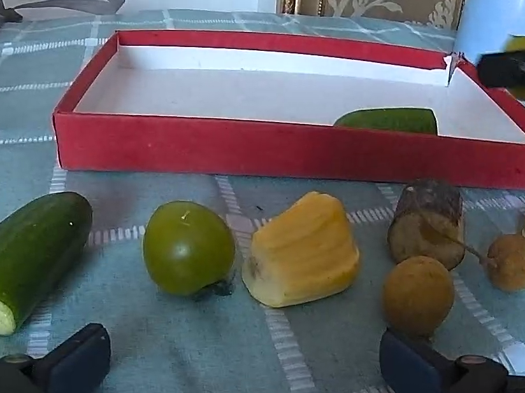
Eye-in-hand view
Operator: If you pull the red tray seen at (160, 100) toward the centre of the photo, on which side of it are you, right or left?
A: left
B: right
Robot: B
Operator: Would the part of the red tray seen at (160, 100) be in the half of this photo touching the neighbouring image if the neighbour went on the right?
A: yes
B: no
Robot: B
